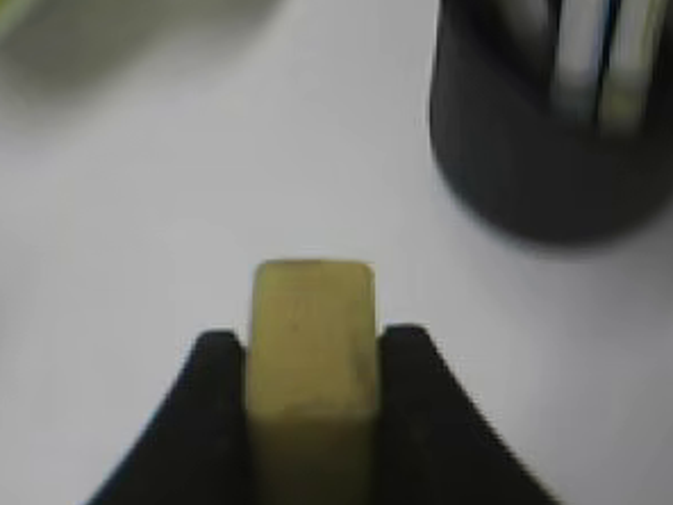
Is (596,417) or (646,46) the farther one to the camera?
(596,417)

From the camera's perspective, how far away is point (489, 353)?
0.32m

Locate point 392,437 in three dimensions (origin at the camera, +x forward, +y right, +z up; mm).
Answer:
(99, 5, -16)

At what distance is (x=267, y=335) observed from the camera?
108mm

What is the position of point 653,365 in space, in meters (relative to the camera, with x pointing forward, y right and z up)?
(0.315, 0.088, -0.031)

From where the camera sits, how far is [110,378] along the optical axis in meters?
0.32

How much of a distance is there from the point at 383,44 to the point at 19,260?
125 mm

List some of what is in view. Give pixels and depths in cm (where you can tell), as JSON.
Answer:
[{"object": "small yellow eraser", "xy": [314, 467], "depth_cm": 10.5}, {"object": "black mesh pen holder", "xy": [553, 171]}]

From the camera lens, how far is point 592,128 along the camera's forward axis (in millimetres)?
232

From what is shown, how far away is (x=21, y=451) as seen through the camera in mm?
317

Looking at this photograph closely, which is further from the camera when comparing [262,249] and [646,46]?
[262,249]

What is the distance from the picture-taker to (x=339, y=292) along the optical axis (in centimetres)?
11.2

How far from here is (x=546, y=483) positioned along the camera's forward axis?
12.29 inches

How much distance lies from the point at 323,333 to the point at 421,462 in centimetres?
2.1

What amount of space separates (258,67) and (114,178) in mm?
54

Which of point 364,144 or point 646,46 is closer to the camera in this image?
point 646,46

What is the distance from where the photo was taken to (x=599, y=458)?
31.1 centimetres

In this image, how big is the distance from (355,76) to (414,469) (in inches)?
9.90
